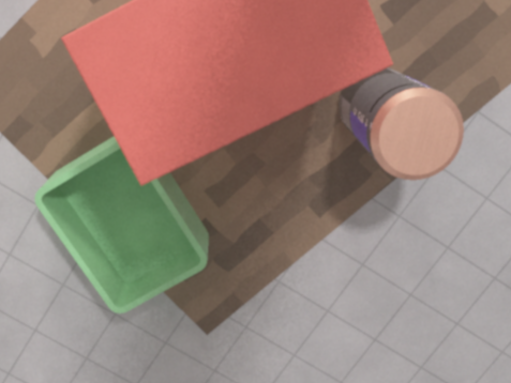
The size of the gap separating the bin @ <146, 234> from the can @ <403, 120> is 131 millimetres.
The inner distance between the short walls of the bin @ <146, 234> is 100 millimetres.
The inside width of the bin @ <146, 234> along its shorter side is 73 millimetres.
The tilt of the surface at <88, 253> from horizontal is 90 degrees.
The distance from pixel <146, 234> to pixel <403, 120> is 235 millimetres.
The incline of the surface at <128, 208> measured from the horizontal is 0 degrees.
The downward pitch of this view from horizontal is 75 degrees.
